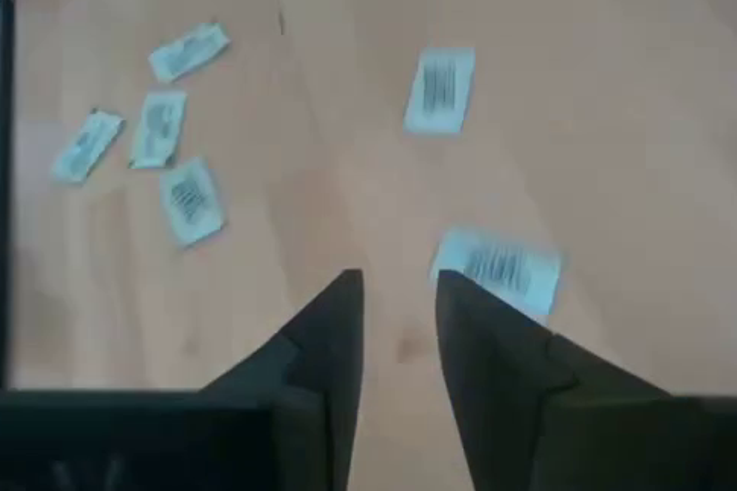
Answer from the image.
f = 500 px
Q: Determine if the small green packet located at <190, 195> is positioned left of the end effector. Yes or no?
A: yes
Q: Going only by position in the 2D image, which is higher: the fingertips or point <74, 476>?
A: The fingertips.
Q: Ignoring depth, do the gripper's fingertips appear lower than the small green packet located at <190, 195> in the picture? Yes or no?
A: Yes.
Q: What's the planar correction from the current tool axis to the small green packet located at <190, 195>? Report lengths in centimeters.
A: 11.5 centimeters left, 3.8 centimeters down.
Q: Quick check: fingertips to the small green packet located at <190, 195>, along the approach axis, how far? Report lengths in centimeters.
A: 20.4 centimeters.
